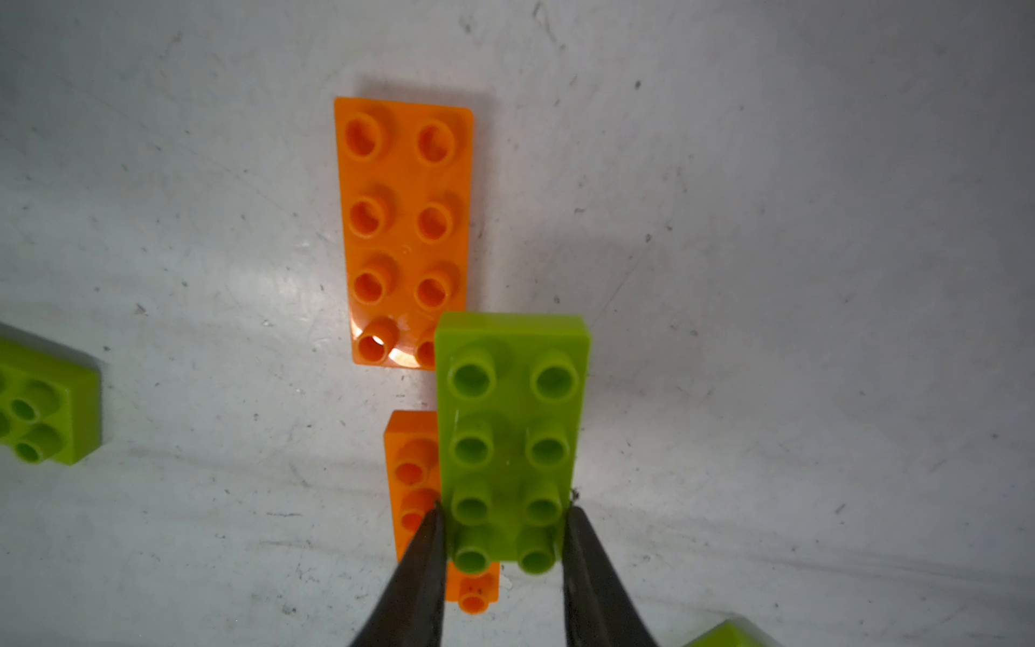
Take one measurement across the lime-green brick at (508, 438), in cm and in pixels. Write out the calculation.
Actual size ≈ 5.9 cm
Endpoints: (504, 561), (513, 314)
Apparent size = √((513 - 504)² + (561 - 314)²) = 247 px
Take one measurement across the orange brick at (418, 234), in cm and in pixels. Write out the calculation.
Actual size ≈ 3.0 cm
Endpoints: (344, 231), (468, 237)
Apparent size = √((468 - 344)² + (237 - 231)²) = 124 px
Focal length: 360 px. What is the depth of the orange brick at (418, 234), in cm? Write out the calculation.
Distance from the camera = focal length · actual size / apparent size = 360 · 3.0 / 124 = 8.7 cm
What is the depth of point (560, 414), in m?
0.078
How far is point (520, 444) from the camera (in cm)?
8.0
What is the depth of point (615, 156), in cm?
9.3
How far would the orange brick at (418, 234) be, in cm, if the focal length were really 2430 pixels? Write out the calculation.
Distance from the camera = focal length · actual size / apparent size = 2430 · 3.0 / 124 = 58.8 cm
